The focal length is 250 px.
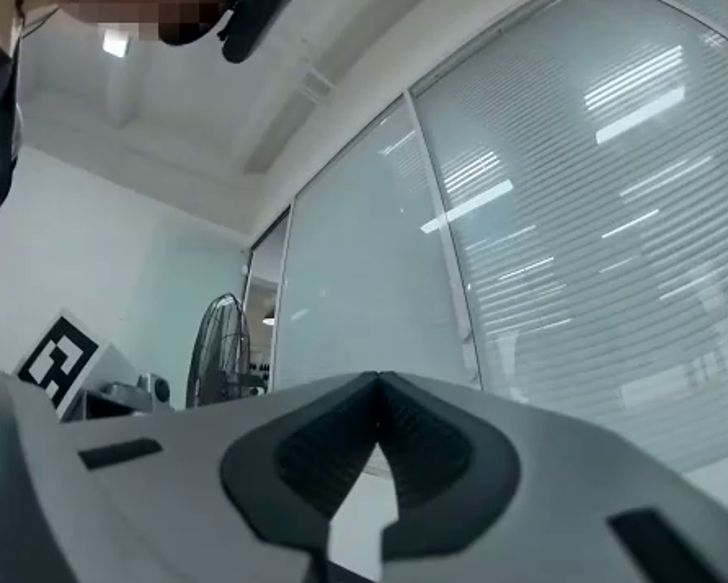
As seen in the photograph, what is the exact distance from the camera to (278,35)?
1167mm

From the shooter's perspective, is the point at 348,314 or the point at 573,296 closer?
the point at 573,296

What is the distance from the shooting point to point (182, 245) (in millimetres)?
1784

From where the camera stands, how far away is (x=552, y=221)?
1.480 feet

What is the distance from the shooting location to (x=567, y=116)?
1.355 feet

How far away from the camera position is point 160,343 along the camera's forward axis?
154.5cm

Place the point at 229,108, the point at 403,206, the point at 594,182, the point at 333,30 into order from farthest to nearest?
the point at 229,108
the point at 333,30
the point at 403,206
the point at 594,182

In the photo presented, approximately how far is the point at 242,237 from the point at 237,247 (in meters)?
0.10

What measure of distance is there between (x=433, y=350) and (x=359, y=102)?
4.506ft

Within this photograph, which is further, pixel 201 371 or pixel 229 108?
pixel 229 108

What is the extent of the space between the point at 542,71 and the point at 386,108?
0.73m

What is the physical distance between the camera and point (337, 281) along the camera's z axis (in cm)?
101.1

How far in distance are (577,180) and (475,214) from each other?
267mm

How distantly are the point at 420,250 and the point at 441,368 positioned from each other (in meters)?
0.34

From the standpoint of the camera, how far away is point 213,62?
1307 mm

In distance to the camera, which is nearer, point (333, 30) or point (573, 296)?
point (573, 296)

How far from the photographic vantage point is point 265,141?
2.00 metres

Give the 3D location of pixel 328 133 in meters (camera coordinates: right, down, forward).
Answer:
(-0.236, -1.006, 1.372)

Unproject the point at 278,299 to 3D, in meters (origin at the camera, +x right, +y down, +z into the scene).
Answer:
(-0.486, 0.053, 1.373)

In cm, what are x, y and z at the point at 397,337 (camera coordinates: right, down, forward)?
(9.9, 13.7, 73.3)

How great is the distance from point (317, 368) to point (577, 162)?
3.553 ft

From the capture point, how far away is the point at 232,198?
2.20 metres

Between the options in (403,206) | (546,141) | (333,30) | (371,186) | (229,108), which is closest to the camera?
(546,141)
